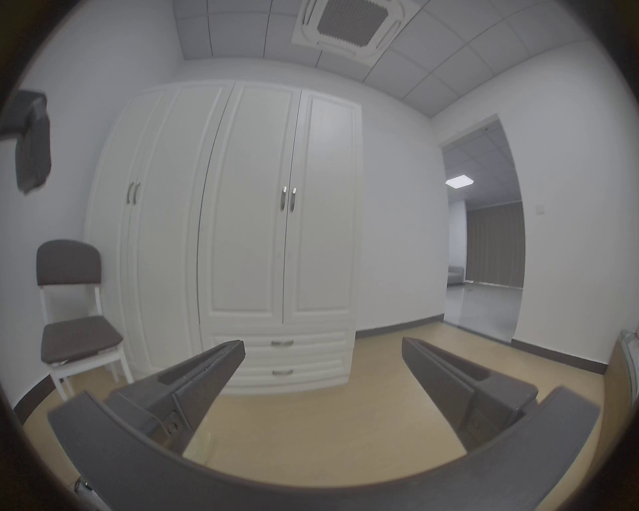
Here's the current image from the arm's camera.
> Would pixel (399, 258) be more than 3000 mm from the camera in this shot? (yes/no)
no
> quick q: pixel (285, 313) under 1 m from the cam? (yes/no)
yes
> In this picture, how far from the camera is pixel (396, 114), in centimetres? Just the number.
166.4
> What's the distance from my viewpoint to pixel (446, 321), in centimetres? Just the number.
187.0
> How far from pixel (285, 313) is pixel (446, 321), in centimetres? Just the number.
219.9
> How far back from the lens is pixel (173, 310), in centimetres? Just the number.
63.5
